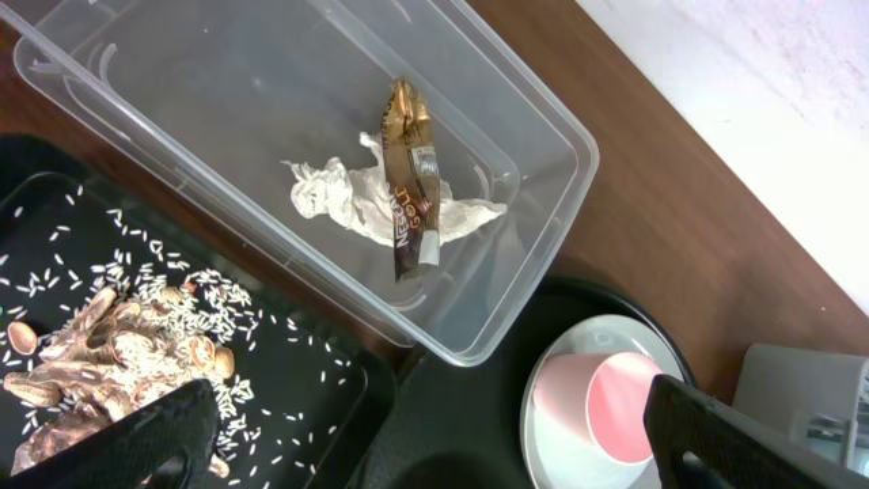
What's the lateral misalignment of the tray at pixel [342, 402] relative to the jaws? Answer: 0.067 m to the left, approximately.
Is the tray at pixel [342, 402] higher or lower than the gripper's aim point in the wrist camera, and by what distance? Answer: Estimate: 0.168 m down.
